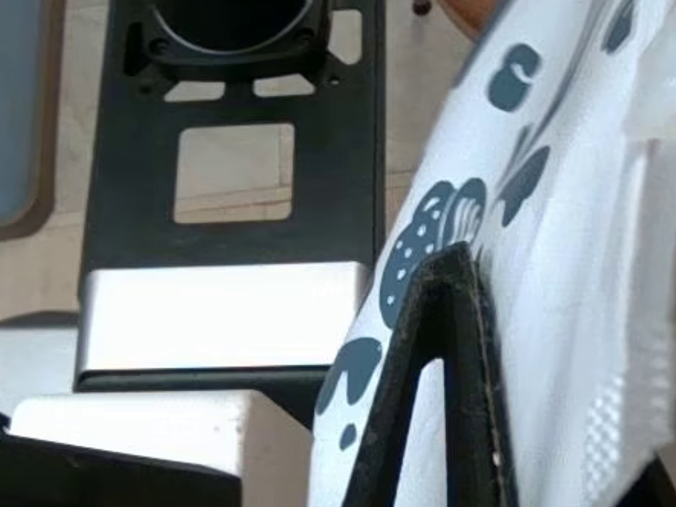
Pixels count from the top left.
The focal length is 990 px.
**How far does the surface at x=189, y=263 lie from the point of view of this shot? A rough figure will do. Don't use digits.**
forty-nine centimetres

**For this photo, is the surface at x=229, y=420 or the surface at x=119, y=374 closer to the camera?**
the surface at x=229, y=420

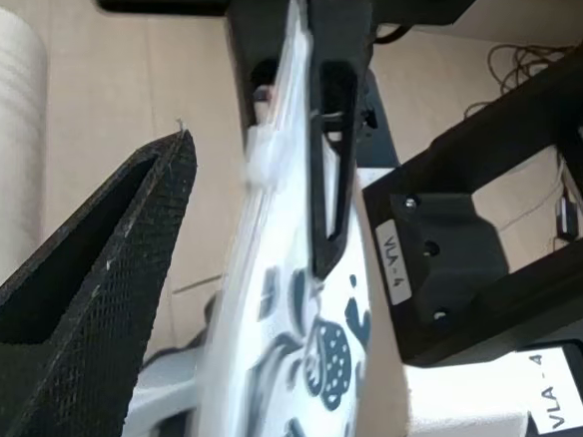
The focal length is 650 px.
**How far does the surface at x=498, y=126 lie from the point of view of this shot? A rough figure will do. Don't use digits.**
twenty-eight centimetres

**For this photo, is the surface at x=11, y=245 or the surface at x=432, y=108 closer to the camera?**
the surface at x=11, y=245

